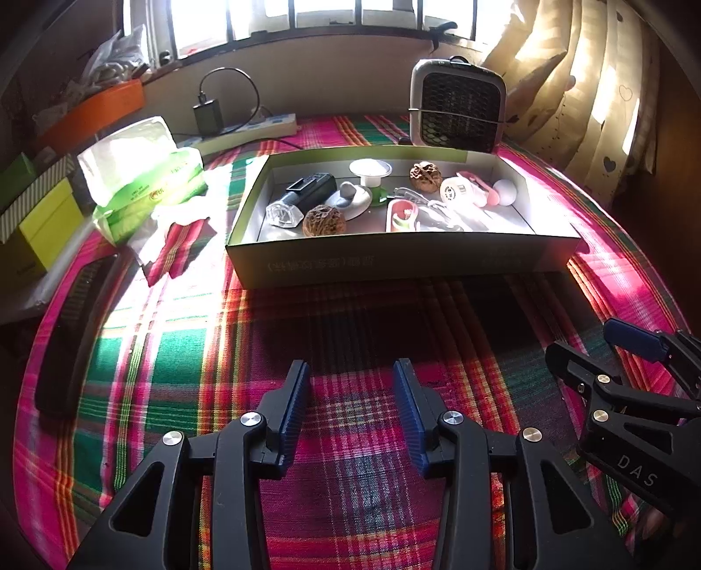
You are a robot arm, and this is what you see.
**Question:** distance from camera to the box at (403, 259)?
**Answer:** 0.149m

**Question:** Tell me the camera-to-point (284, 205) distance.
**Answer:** 0.182m

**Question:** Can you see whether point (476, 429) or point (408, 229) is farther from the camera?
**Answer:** point (408, 229)

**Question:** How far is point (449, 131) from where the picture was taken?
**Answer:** 0.259m

